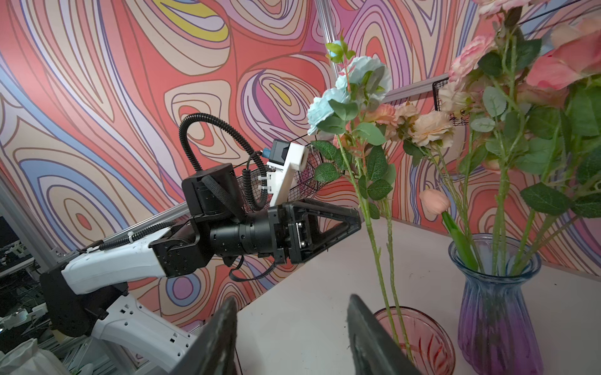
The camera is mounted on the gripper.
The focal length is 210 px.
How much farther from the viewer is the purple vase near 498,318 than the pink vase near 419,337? 4.2 cm
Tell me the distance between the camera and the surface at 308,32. 78.1 cm
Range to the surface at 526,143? 28.2 cm
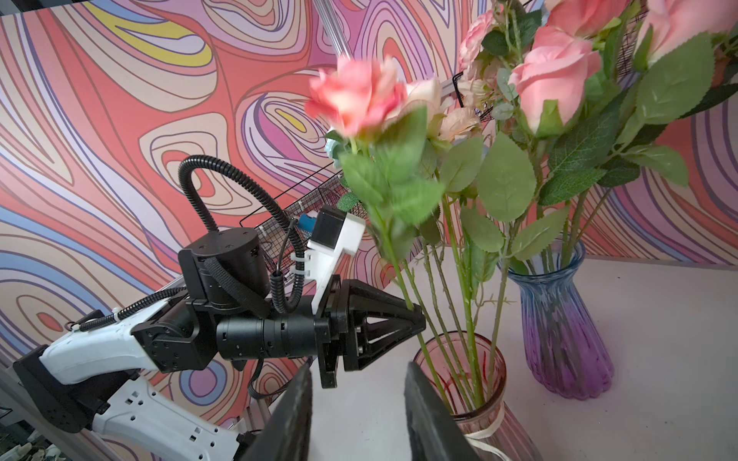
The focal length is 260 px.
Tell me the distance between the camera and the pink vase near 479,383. 28.0 cm
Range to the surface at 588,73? 18.9 cm
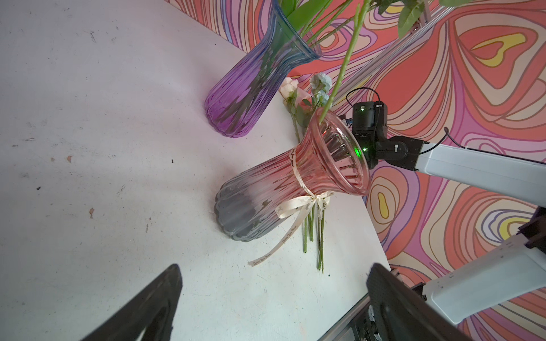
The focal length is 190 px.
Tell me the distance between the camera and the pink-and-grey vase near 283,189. 22.3 cm
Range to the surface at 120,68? 30.1 cm
